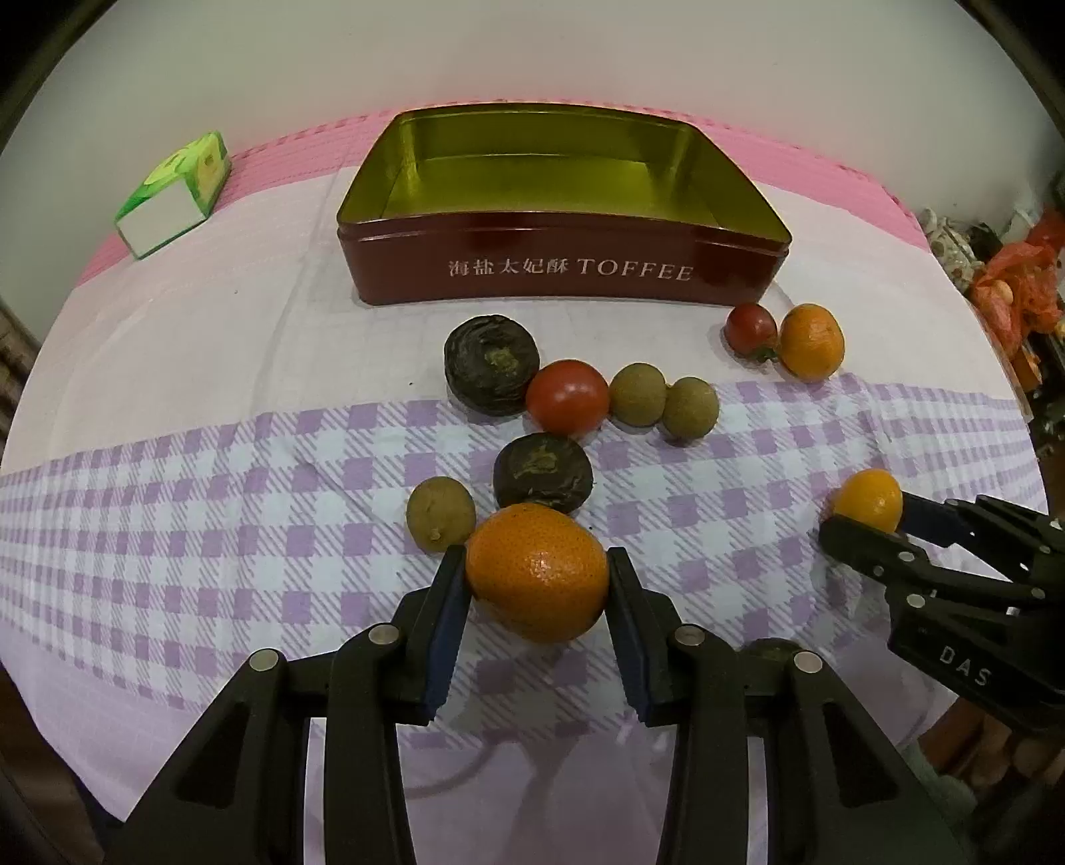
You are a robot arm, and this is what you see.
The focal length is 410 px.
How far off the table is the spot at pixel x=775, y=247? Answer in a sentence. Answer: Relative to the table, the height of the spot at pixel x=775, y=247 is 4.6 centimetres.
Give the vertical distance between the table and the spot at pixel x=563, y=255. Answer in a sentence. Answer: Measured up from the table, the spot at pixel x=563, y=255 is at 2.6 centimetres.
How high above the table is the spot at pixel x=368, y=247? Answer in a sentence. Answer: Relative to the table, the height of the spot at pixel x=368, y=247 is 3.6 centimetres.
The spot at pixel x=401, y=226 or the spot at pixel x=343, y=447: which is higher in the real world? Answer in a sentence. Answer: The one that's higher is the spot at pixel x=401, y=226.
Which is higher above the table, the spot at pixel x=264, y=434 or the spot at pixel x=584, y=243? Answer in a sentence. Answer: Of the spot at pixel x=264, y=434 and the spot at pixel x=584, y=243, the spot at pixel x=584, y=243 is higher.
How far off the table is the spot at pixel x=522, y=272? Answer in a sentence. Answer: The spot at pixel x=522, y=272 is 1.6 centimetres above the table.
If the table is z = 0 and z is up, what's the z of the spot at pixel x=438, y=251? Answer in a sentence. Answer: Relative to the table, the height of the spot at pixel x=438, y=251 is 3.0 centimetres.
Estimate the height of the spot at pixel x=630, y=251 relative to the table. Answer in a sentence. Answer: Relative to the table, the height of the spot at pixel x=630, y=251 is 3.1 centimetres.
